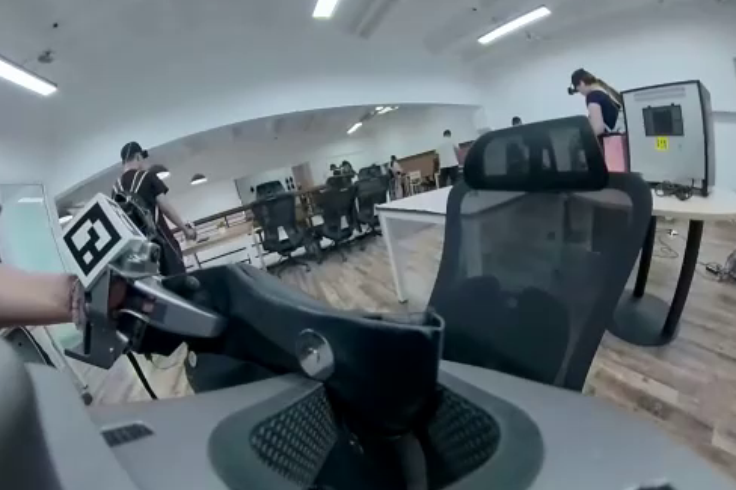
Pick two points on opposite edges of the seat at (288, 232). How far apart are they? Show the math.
Real size ≈ 51.8 cm
Edge pixels: (263, 241), (303, 227)
Size in the image = √((303 - 263)² + (241 - 227)²) = 42 px
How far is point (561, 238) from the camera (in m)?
0.414
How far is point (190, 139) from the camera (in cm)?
264.8
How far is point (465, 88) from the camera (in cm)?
439.7
